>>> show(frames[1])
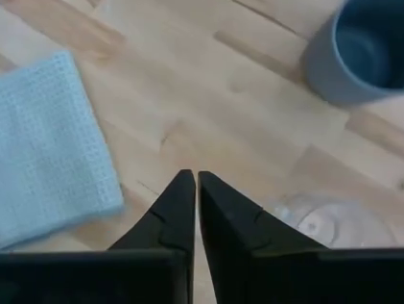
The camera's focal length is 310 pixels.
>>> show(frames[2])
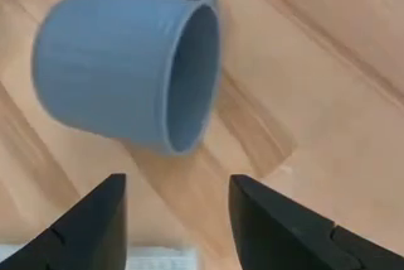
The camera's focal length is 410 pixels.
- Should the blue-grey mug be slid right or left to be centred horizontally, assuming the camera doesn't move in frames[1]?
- left
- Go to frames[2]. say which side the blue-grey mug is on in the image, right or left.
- left
